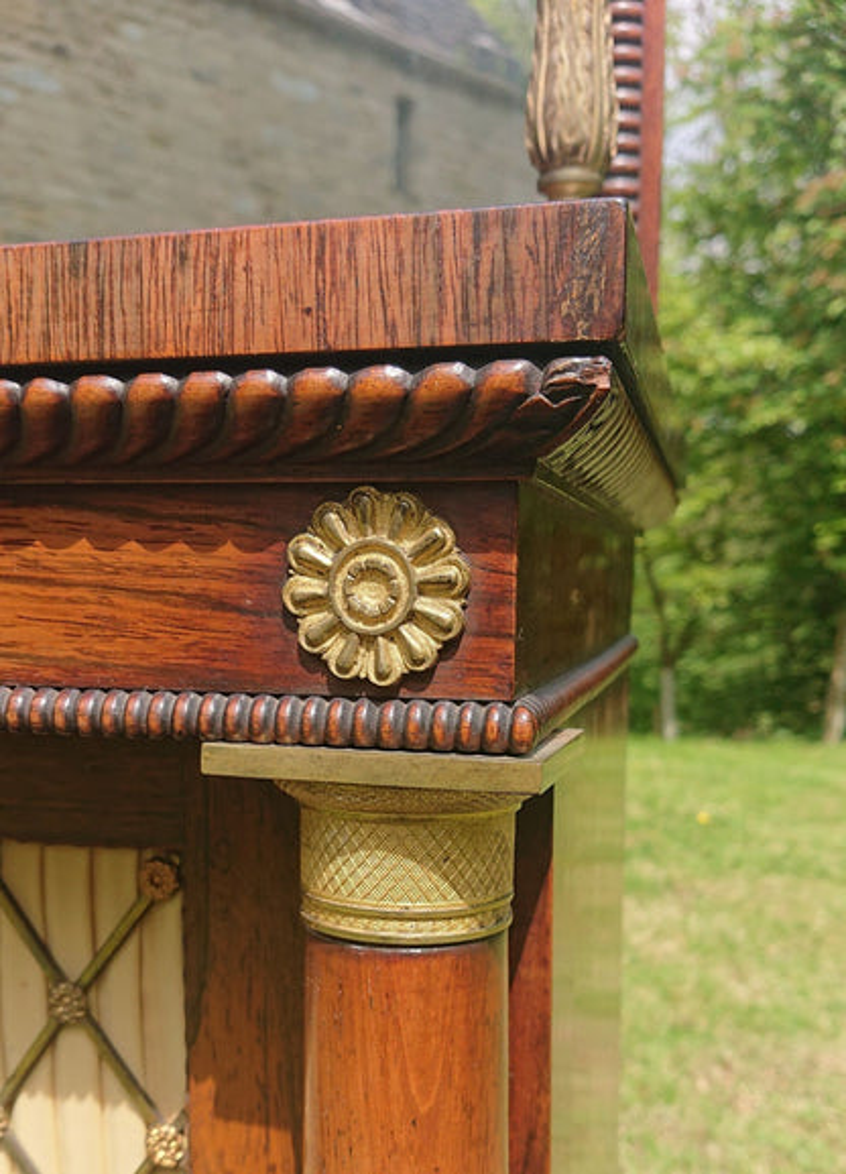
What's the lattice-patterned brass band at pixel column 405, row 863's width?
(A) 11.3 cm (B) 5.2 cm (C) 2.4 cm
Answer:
(B)
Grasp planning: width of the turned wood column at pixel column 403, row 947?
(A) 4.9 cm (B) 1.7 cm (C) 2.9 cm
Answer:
(A)
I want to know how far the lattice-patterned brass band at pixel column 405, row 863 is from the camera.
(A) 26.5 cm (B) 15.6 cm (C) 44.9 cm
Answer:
(C)
